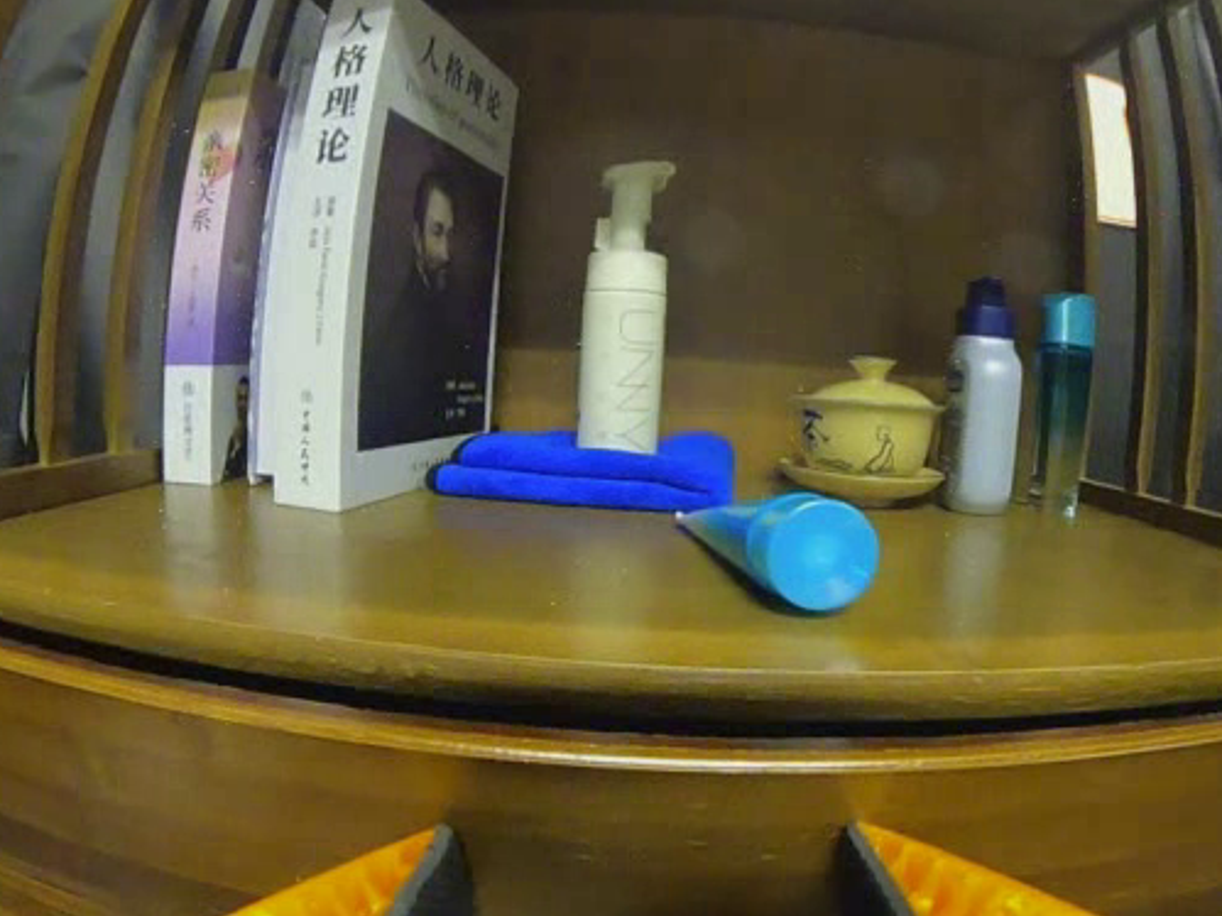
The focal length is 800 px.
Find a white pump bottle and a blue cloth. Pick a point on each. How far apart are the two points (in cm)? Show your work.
White pump bottle: at (623, 270), depth ≈ 38.5 cm
Blue cloth: at (515, 466), depth ≈ 35.9 cm
Offset across the image ≈ 12.3 cm
Depth offset = 38.5 - 35.9 = 2.6 cm
Straight-line distance = √(offset across the image² + depth offset²) = √(12.3² + 2.6²) = 12.6 cm
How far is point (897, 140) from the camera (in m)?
0.47
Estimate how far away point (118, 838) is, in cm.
14.4
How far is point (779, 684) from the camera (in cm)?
16.3
